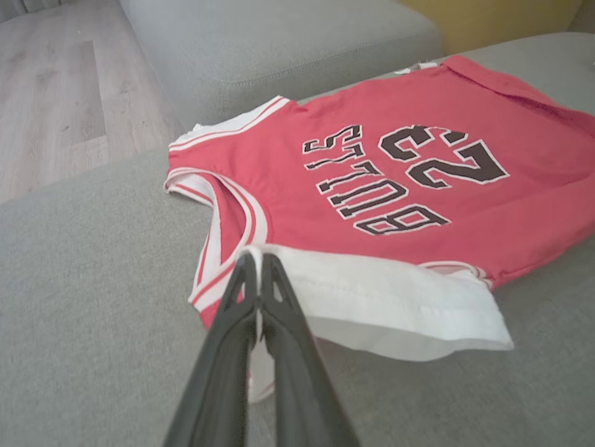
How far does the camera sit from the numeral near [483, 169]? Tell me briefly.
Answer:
Roughly 285mm from the viewpoint.
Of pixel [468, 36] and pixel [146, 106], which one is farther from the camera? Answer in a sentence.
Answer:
Pixel [146, 106] is deeper.
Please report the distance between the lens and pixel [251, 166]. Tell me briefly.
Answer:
300mm or so.
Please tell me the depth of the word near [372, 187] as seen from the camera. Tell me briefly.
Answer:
Maybe 272mm.
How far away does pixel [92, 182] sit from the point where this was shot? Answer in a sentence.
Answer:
I'd estimate 316mm.
